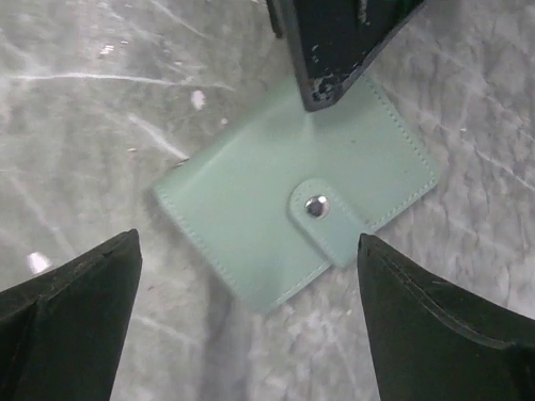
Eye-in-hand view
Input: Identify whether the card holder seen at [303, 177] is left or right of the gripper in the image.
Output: right
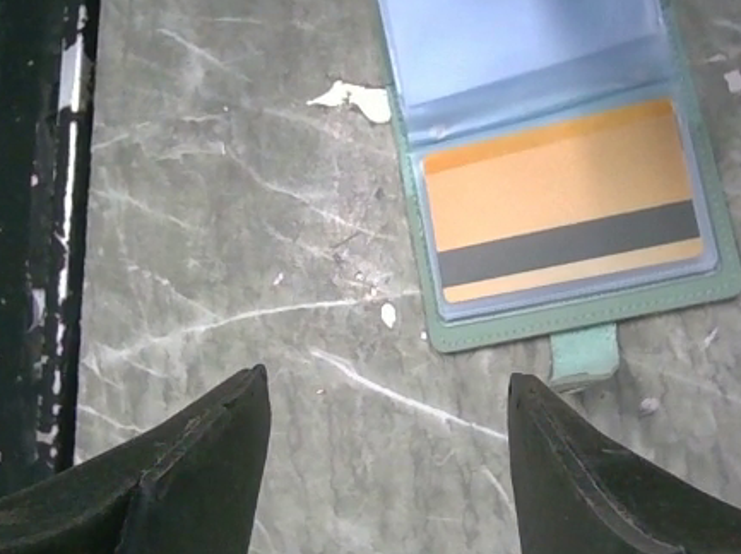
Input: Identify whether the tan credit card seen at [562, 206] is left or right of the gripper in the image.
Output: right
